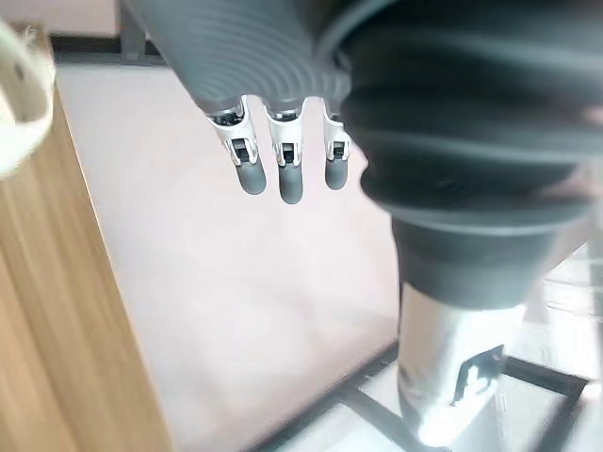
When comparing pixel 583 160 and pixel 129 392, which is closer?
pixel 583 160

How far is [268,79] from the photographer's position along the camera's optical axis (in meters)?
0.074

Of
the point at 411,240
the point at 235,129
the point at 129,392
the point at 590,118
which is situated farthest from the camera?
the point at 129,392

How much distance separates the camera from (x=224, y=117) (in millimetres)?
110

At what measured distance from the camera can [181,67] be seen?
74mm

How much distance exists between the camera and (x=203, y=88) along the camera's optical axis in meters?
0.082

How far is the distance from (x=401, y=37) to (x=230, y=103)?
0.192ft

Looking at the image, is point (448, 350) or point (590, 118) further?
point (448, 350)

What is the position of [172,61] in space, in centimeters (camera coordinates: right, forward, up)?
(-3.5, 7.3, 4.4)

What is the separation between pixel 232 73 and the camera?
0.247ft

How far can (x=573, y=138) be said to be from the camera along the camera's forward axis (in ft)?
0.155

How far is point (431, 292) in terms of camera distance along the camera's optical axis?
2.73 inches

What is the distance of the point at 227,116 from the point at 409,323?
0.322 ft

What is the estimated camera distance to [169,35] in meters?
0.064

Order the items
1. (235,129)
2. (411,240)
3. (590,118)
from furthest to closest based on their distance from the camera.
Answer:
(235,129)
(411,240)
(590,118)

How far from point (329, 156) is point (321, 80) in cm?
8.6

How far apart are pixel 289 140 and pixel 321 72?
0.074 metres

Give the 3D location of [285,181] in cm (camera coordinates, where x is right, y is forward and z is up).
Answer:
(-1.4, 16.3, 3.0)

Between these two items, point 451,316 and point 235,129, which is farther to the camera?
point 235,129

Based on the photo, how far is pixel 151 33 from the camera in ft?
0.213

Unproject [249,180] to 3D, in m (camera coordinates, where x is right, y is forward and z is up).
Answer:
(-0.036, 0.168, 0.031)

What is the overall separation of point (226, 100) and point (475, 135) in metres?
0.072
